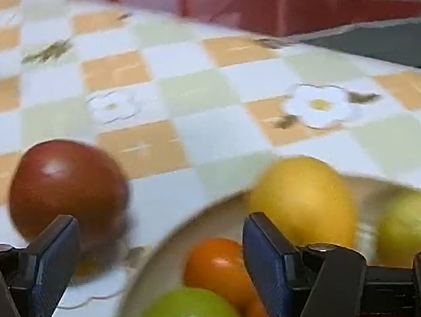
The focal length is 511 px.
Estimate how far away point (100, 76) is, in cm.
42.7
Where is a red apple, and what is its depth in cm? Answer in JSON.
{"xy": [69, 191], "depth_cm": 24.5}
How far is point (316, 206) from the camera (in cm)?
21.2
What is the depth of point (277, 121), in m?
0.351
